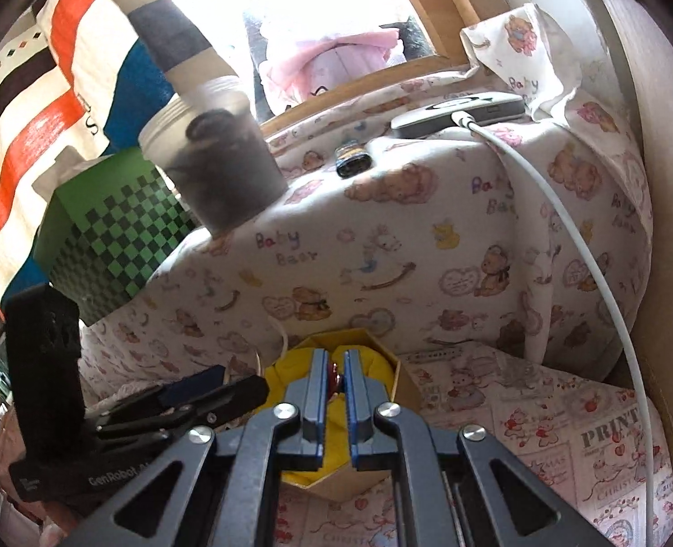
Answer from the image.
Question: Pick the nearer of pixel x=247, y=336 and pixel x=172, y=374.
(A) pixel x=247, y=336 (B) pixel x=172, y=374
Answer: A

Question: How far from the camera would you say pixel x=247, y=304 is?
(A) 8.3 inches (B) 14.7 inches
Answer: A

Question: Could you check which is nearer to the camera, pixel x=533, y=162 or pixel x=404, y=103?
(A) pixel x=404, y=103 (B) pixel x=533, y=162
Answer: B

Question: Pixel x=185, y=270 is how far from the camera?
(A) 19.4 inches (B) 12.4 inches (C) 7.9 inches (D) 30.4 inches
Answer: C

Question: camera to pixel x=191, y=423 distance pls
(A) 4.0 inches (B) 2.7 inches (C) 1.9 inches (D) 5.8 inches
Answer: A

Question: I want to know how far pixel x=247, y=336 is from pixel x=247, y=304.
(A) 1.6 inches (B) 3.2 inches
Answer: A

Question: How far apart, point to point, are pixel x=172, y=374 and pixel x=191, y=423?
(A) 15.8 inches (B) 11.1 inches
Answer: B

